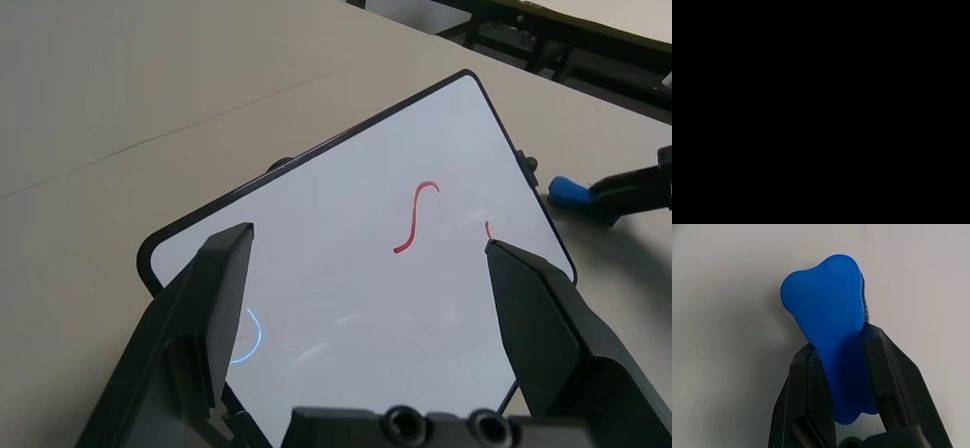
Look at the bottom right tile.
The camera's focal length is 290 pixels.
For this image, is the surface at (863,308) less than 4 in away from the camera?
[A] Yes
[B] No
B
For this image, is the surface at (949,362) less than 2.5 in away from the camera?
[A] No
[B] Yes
A
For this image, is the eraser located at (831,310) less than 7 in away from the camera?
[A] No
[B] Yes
B
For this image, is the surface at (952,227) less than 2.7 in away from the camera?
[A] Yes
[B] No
B
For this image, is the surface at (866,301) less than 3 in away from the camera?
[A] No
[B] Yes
A
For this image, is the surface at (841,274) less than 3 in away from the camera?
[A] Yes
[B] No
B
